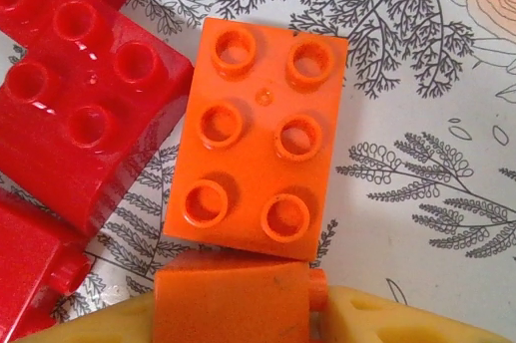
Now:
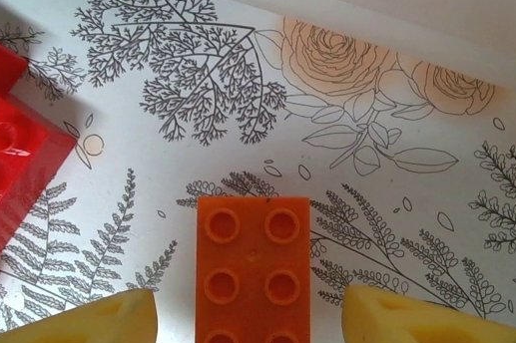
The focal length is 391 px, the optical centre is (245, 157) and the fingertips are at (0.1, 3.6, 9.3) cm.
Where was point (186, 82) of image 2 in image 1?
[344, 17]
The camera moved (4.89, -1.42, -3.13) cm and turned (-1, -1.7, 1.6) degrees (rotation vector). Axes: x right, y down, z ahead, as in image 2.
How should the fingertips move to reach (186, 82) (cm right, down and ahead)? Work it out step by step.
Same point in image 1: (344, 17)
Lens distortion: small
With the camera's turn undone = (344, 17) rotated by (1, 1.7, -1.6) degrees = (353, 5)
Shift in x = 353 - 186 = 167 px
Pixels from centre = 353 - 245 = 108 px
Depth = (focal length * move right - pixels from centre * move ahead) / shift = (391 * 4.89 - 108 * (-3.13)) / 167 = (1911.99 - (-338.04)) / 167 = 2250.03 / 167 = 13.5 cm
Right of the camera = (x - centre x) * depth / focal length = (186 - 245) * 13.5 / 391 = -2.0 cm
Down from the camera = (y - centre y) * depth / focal length = (82 - 157) * 13.5 / 391 = -2.6 cm
Offset = (right, down, depth) - fingertips = (-2.0, -2.6, 13.5) - (0.1, 3.6, 9.3) = (-2.1, -6.2, 4.2) cm
Between the fingers? no
